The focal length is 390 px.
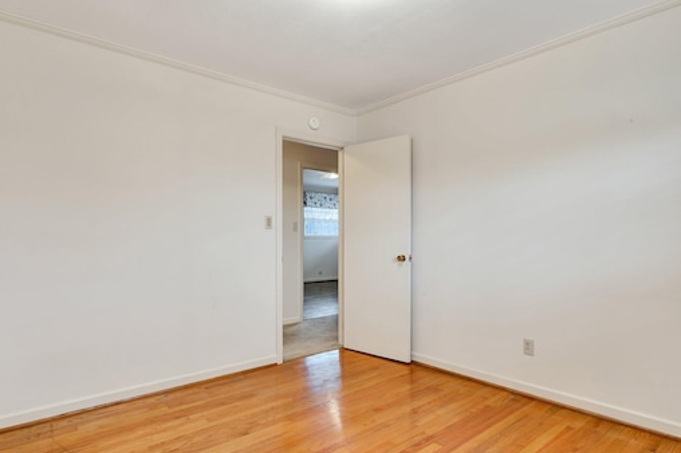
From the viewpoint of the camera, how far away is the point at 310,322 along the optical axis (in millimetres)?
5034

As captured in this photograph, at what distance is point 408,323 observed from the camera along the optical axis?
345 centimetres

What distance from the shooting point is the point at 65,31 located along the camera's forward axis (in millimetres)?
2415

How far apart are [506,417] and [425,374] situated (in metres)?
0.85

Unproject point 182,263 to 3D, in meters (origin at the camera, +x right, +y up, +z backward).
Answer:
(-1.19, -0.28, -2.89)

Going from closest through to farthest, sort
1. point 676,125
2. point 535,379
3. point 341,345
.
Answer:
point 676,125
point 535,379
point 341,345

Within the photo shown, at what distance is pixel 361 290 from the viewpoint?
150 inches

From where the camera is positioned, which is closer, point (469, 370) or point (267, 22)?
point (267, 22)

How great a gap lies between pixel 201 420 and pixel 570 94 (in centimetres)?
316

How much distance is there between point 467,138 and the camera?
3226 millimetres

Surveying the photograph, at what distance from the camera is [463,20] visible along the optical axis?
2436 mm

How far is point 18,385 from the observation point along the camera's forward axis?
2.19m

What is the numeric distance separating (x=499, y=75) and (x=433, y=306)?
1.90 m

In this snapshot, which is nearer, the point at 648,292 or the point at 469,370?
the point at 648,292

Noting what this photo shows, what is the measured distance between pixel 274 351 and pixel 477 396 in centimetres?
171

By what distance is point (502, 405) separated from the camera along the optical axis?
261 cm

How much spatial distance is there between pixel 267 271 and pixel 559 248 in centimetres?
225

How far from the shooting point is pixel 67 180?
241 cm

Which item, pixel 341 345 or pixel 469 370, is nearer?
pixel 469 370

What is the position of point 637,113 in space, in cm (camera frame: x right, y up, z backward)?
(174, 66, -239)

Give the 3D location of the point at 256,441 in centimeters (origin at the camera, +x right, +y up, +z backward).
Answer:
(-47, -120, -208)

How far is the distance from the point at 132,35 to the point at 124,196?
104cm

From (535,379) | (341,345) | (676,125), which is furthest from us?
(341,345)
